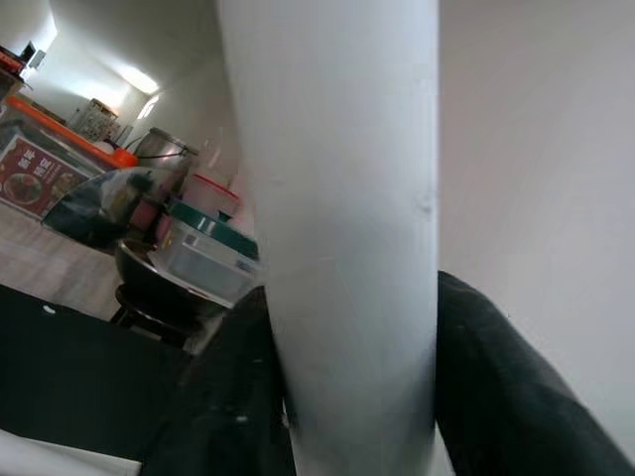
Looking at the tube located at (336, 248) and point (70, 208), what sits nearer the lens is the tube located at (336, 248).
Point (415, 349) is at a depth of 2.7 inches.
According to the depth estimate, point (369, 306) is 2.5 inches from the camera.
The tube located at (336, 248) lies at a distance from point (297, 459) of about 1.8 inches.
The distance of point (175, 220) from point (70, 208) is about 12.5 inches.
